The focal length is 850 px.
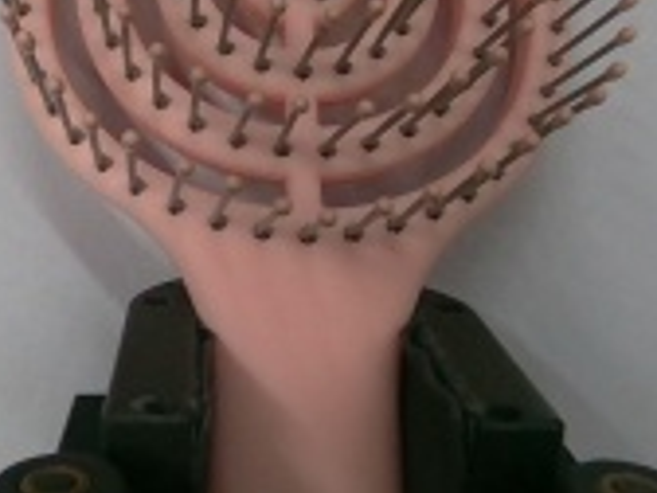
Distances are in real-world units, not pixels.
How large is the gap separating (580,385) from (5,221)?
7.6 cm

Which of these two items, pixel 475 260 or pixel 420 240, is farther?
pixel 475 260

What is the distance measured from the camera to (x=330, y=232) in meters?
0.080

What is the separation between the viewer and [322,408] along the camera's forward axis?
0.257ft

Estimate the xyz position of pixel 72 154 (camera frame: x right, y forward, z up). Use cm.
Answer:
(-2.5, 8.0, 0.9)

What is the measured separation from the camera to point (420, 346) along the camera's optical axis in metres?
0.082

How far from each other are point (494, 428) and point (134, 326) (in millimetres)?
34

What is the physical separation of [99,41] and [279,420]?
0.040m

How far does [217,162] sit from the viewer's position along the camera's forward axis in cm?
7.9

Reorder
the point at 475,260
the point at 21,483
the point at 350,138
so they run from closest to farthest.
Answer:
the point at 21,483 → the point at 350,138 → the point at 475,260

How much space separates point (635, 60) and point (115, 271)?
0.244 ft

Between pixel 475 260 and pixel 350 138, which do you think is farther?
pixel 475 260

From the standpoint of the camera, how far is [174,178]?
3.07 inches

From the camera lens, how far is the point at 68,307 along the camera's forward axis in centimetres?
10.4

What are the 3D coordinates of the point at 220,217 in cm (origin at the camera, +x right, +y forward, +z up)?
(-1.0, 7.8, 0.3)

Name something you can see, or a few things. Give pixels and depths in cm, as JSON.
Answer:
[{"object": "pink hairbrush", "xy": [314, 52], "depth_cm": 8.3}]

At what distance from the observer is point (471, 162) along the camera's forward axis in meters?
0.084

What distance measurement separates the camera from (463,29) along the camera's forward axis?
87 millimetres
